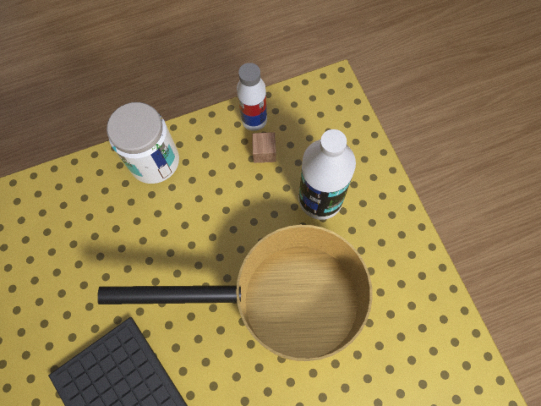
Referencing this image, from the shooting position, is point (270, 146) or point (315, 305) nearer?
point (315, 305)

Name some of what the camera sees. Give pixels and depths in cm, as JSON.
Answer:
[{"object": "jar", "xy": [143, 142], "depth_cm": 66.0}, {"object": "cube", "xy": [264, 147], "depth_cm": 74.6}, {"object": "bottle", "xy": [252, 97], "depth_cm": 70.5}]

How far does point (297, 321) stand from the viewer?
2.262 feet

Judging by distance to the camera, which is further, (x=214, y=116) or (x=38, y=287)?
(x=214, y=116)

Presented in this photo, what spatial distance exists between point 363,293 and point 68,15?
74.67 inches

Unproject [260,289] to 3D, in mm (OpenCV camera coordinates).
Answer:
(-14, 125, 705)

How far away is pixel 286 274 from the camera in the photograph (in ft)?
2.34

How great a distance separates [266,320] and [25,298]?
35.1 cm

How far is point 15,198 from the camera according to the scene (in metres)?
0.76

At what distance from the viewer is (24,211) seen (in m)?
0.76

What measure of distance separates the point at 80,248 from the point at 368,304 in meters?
0.43

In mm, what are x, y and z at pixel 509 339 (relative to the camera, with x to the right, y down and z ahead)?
(762, 436, 1567)

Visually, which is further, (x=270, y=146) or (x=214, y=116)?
(x=214, y=116)

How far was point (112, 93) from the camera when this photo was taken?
189.9 centimetres

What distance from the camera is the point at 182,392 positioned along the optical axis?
0.67m

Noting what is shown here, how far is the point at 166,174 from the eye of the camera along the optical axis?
751 millimetres

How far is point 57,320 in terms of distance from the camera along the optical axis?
0.70m

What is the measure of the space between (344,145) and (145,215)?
0.34 metres
